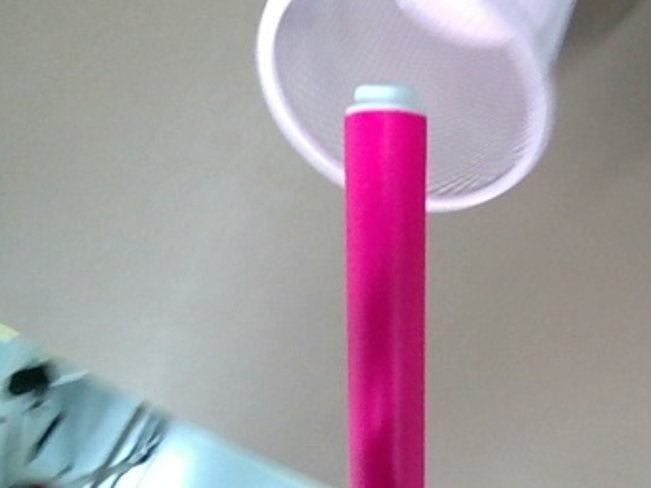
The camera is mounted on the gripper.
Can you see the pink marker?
yes
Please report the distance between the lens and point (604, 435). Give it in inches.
19.2 inches
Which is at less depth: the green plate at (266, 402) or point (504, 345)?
no green plate in this image
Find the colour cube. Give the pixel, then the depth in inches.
colour cube not visible
